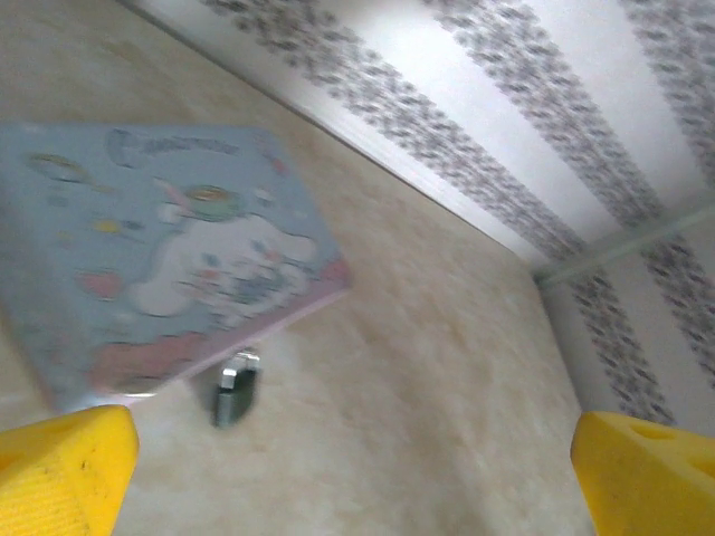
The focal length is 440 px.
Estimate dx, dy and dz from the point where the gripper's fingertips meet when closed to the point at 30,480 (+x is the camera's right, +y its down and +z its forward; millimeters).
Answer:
(-49, -3, -28)

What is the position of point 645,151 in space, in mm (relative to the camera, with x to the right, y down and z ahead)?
(423, -173, 623)

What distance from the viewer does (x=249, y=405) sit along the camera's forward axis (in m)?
0.275

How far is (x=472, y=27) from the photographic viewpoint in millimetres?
441

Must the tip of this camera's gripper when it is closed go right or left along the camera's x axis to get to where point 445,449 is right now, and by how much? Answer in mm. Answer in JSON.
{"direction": "right", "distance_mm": 89}

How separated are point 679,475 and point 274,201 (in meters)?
0.247

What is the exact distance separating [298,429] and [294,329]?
7.6cm

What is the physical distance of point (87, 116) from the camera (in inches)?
11.76

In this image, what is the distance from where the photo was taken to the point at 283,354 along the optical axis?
0.329 metres

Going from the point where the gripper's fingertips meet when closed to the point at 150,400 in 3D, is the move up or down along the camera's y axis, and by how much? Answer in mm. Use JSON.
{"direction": "down", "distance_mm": 38}

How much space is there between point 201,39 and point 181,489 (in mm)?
393

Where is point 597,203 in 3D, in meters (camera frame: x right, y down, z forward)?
(0.406, -0.112, 0.717)

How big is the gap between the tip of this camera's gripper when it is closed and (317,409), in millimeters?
246

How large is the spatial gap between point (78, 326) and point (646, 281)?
0.867m

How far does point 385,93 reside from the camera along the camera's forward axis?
0.498 m

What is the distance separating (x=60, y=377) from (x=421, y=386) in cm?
31.9

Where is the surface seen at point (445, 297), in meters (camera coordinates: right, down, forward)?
(0.119, 0.032, 0.551)

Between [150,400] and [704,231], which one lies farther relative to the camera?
[704,231]

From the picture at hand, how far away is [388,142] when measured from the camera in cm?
55.9

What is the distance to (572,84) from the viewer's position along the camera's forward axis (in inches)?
20.23

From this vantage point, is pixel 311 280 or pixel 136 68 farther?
pixel 136 68

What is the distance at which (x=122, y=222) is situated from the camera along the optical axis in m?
0.198

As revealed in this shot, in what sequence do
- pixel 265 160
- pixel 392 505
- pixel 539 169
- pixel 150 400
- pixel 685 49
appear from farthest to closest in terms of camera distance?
pixel 539 169 → pixel 685 49 → pixel 392 505 → pixel 265 160 → pixel 150 400

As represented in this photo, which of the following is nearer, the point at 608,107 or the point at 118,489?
the point at 118,489

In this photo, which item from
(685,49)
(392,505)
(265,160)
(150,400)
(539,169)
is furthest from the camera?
(539,169)

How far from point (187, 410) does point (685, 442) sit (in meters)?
0.245

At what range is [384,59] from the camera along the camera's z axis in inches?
18.21
